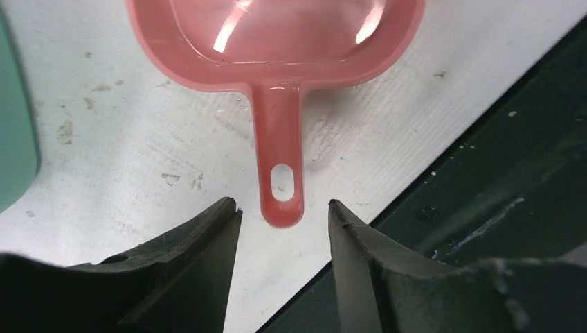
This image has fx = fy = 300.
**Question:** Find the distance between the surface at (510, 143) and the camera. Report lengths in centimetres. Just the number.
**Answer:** 18.9

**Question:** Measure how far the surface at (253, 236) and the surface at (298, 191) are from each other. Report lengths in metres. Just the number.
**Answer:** 0.092

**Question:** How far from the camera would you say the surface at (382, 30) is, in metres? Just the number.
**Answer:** 0.159

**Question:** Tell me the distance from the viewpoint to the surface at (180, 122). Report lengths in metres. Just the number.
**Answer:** 0.201

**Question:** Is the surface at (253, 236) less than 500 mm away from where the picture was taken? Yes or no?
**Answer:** yes

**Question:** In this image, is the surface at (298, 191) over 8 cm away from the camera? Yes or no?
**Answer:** yes

